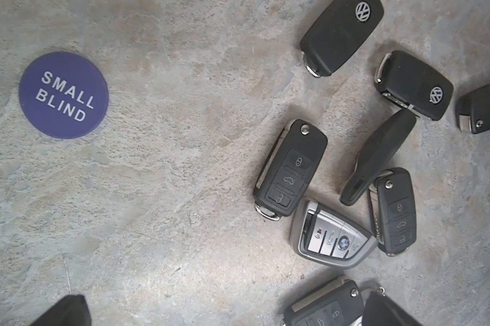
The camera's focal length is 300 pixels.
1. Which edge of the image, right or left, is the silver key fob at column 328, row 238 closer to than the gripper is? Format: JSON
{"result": "right"}
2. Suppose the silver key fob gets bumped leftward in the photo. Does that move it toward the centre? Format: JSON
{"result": "yes"}
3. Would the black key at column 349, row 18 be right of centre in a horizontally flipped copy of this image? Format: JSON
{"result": "no"}
